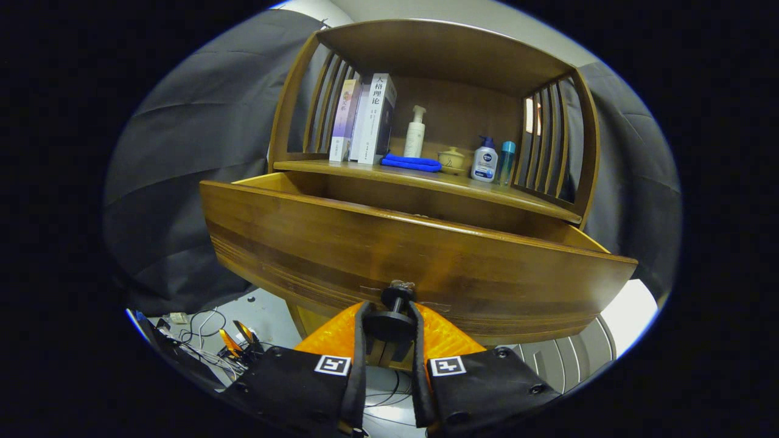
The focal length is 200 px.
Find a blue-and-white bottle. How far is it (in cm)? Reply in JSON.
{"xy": [485, 160], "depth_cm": 44.7}
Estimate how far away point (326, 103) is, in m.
0.362
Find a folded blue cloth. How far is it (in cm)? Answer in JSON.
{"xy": [411, 162], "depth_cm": 41.9}
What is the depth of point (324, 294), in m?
0.177
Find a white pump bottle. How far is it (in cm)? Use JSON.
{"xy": [415, 133], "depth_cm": 44.3}
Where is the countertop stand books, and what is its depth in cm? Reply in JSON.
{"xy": [365, 118], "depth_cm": 36.6}
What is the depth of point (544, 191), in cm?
34.6
